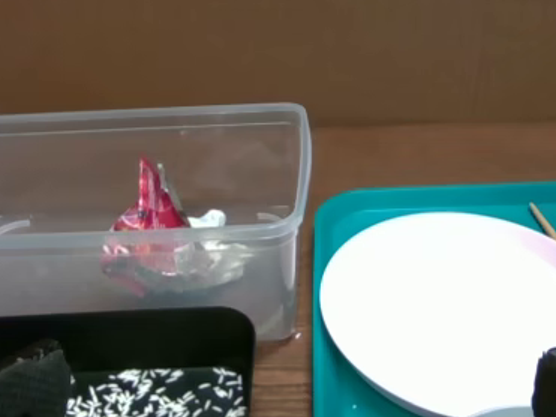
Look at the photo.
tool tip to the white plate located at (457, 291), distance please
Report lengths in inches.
About 10.6 inches
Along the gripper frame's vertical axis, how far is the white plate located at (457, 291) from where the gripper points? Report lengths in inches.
5.4 inches down
